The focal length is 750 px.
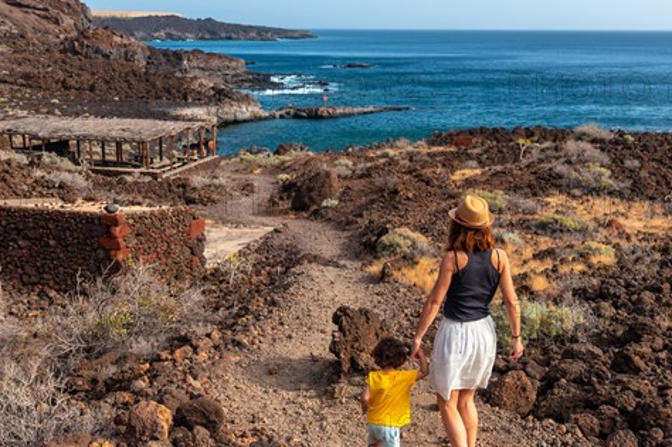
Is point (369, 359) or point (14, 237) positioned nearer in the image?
point (369, 359)

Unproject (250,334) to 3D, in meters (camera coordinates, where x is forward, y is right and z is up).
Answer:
(8.12, -0.93, -1.20)

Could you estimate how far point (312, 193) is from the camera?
19386mm

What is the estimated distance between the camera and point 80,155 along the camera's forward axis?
28.6 metres

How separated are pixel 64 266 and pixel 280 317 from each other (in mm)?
4118

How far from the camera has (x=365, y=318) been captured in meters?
7.39

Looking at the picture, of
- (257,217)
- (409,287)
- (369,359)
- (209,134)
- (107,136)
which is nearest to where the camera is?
(369,359)

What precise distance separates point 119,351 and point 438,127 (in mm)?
47448

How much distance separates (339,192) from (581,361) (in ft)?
45.5

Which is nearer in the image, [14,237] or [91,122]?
[14,237]

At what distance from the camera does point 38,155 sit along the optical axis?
1058 inches

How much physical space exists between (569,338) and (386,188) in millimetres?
11889

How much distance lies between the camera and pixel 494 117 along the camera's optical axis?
59594 millimetres

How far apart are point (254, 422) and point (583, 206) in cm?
1407

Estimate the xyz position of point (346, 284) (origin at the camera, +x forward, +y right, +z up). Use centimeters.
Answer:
(1068, 15, -87)

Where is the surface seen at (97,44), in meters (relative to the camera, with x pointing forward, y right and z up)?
(75.41, -23.68, 17.72)

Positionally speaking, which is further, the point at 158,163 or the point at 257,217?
the point at 158,163

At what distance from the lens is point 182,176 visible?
2622cm

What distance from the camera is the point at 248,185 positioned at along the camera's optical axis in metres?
23.6

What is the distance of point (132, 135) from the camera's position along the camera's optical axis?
26.2 metres

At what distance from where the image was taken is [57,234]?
11.1m

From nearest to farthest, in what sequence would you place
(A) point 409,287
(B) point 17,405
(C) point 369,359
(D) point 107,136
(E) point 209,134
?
(B) point 17,405 → (C) point 369,359 → (A) point 409,287 → (D) point 107,136 → (E) point 209,134

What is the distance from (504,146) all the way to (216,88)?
42.6 metres
